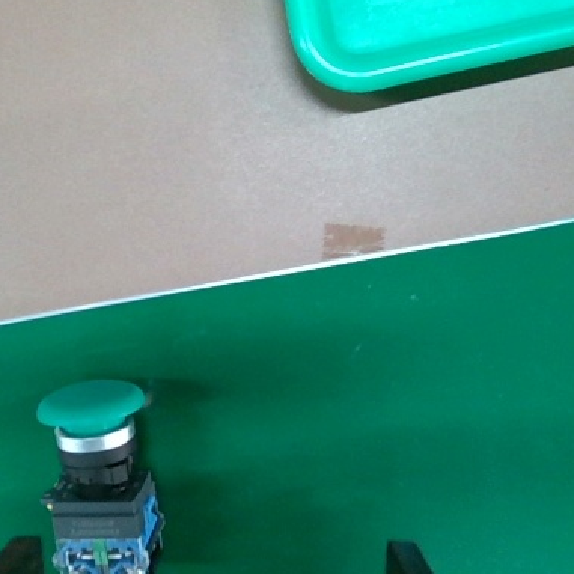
Prompt: Pulling the green-capped button located at (92, 409) to centre it in the picture: is the leading edge its left or right side?
Response: right

Prompt: To slide the green-capped button located at (92, 409) away from the centre of the photo, which side of it should I push, left or right?
Response: right

